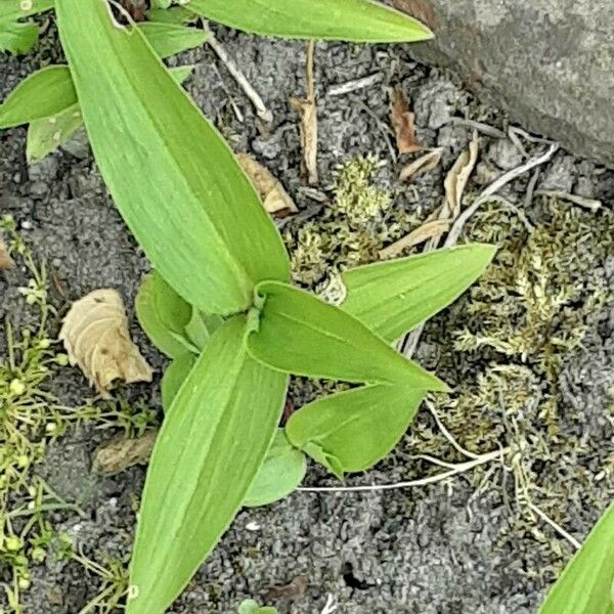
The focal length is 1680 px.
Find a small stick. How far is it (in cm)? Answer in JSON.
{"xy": [466, 217], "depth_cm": 53.4}
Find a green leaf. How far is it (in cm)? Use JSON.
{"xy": [324, 341], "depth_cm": 42.9}
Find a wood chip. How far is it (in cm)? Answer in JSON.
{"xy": [308, 121], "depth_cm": 54.0}
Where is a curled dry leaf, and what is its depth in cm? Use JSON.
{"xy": [102, 341], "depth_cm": 53.1}
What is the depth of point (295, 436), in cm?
50.1
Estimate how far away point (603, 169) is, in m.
0.53
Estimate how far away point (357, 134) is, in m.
0.54
